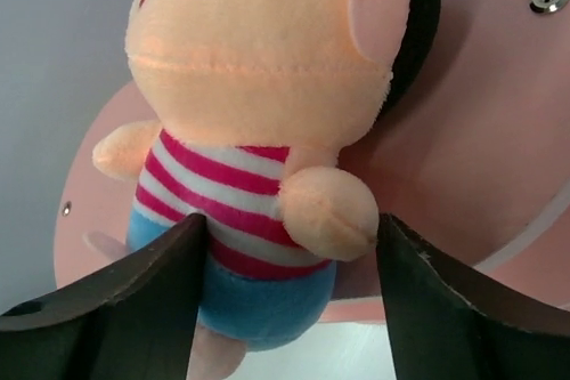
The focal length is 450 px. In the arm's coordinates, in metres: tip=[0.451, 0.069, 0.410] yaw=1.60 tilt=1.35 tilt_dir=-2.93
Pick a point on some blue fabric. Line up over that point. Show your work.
Blue fabric: at (263, 313)
Where the gripper would land: (291, 220)
Offset right in the picture: about -0.005 m
Offset up in the picture: about -0.030 m
Picture right, in the arm's axes = (cos(yaw), sin(yaw)) = (cos(1.60), sin(1.60)) = (-0.029, 1.000)
Picture up, in the arm's axes = (-sin(yaw), cos(yaw)) = (-1.000, -0.029)
Move = offset right * picture right + offset up * picture up = -0.005 * (-0.029, 1.000) + (-0.030) * (-1.000, -0.029) = (0.030, -0.004) m
New position = tip + move = (0.451, 0.069) + (0.030, -0.004) = (0.481, 0.065) m
Distance to move = sqrt(0.030^2 + (-0.004)^2) = 0.030 m
Lined up to begin with (within 0.02 m)? 0.030 >= 0.02, so no
